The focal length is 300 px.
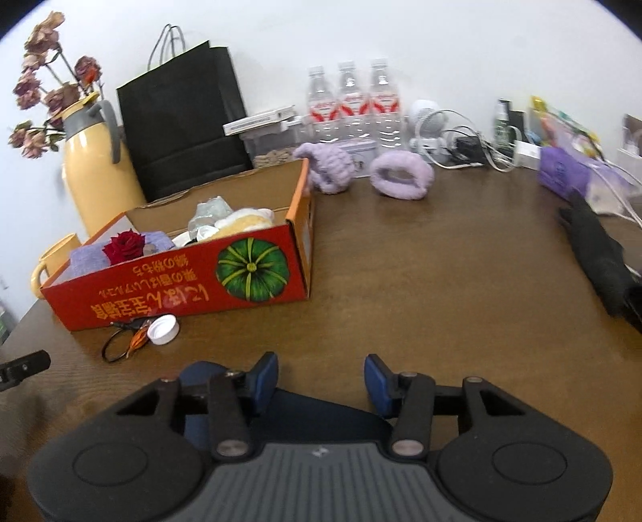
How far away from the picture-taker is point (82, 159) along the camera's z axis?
0.365 m

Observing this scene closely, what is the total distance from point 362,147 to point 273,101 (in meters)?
0.244

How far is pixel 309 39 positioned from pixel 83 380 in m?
0.685

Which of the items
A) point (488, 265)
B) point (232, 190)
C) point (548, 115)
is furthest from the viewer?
point (548, 115)

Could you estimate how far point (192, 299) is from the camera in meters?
0.246

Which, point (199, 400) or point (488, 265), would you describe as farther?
point (488, 265)

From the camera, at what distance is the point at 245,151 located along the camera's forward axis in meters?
0.517

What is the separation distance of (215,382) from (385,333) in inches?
5.50

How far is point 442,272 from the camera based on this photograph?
0.807ft

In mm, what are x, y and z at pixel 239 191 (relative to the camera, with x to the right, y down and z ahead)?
(-121, -145, 415)

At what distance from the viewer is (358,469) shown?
1.96 inches

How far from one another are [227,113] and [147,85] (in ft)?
0.689

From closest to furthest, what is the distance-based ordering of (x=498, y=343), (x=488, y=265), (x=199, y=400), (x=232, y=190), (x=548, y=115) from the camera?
(x=199, y=400) → (x=498, y=343) → (x=488, y=265) → (x=232, y=190) → (x=548, y=115)

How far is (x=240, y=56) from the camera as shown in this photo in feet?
1.570

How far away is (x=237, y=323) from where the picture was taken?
24.1 cm

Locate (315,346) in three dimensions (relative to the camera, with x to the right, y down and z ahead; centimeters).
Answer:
(-0.4, 4.0, 20.6)

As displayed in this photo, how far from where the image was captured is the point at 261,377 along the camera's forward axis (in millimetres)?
107

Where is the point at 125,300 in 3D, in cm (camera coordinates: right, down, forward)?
(-19.2, 1.1, 24.7)

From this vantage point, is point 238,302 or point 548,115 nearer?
point 238,302

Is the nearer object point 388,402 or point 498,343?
point 388,402

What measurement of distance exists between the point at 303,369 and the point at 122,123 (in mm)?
658

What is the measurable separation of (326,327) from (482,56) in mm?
686

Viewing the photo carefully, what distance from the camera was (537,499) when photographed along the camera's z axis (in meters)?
0.033
